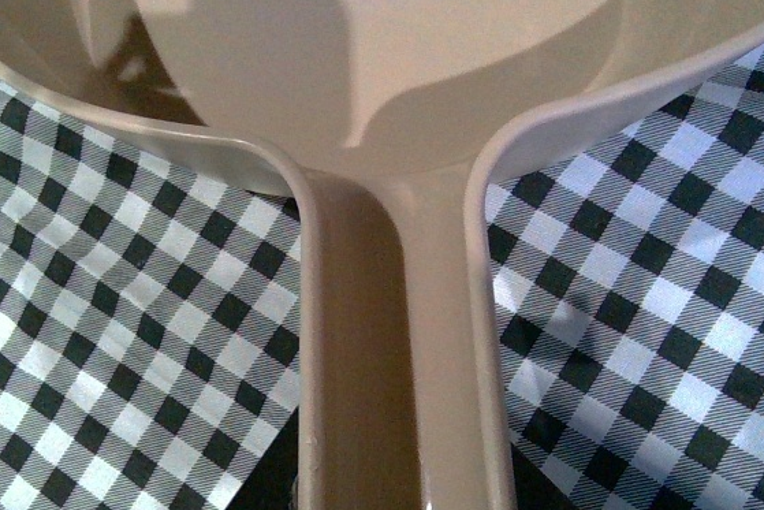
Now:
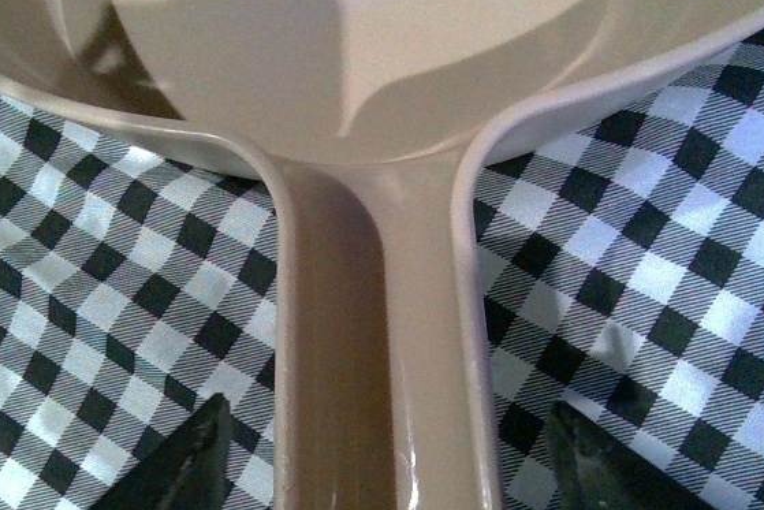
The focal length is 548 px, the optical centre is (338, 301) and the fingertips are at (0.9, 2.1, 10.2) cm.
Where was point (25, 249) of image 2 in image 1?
[79, 242]
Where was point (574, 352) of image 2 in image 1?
[593, 365]
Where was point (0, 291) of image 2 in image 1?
[48, 280]
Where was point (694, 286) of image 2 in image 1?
[699, 308]
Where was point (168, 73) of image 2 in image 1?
[190, 81]
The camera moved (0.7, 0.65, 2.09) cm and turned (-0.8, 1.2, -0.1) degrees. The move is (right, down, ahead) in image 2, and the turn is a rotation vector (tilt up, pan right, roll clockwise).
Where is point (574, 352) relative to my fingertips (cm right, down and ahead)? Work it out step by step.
Match in image 1: (593, 365)
Lens distortion: small
With the camera's turn undone = (593, 365) rotated by (0.8, -1.2, 0.1) degrees = (579, 357)
Parallax in x = 579 - 574 = 5 px, too small to triangulate
Depth by eye ≈ 13.8 cm
Right of the camera = (x - centre x) * depth / focal length = (574 - 338) * 13.8 / 548 = 5.9 cm
Down from the camera = (y - centre y) * depth / focal length = (352 - 301) * 13.8 / 548 = 1.3 cm
From the fingertips = (right, down, depth) - fingertips = (5.9, 1.3, 13.8) - (0.9, 2.1, 10.2) = (5.0, -0.8, 3.6) cm
Would closing now pinch that exact spot? no
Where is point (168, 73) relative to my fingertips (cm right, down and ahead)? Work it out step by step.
Match in image 1: (190, 81)
Lens distortion: small
With the camera's turn undone = (190, 81) rotated by (0.8, -1.2, 0.1) degrees = (177, 70)
Parallax in x = 177 - 168 = 9 px, too small to triangulate
Depth by eye ≈ 16.0 cm
Right of the camera = (x - centre x) * depth / focal length = (168 - 338) * 16.0 / 548 = -5.0 cm
Down from the camera = (y - centre y) * depth / focal length = (73 - 301) * 16.0 / 548 = -6.7 cm
From the fingertips = (right, down, depth) - fingertips = (-5.0, -6.7, 16.0) - (0.9, 2.1, 10.2) = (-5.9, -8.8, 5.8) cm
Would closing now pinch that exact spot? no
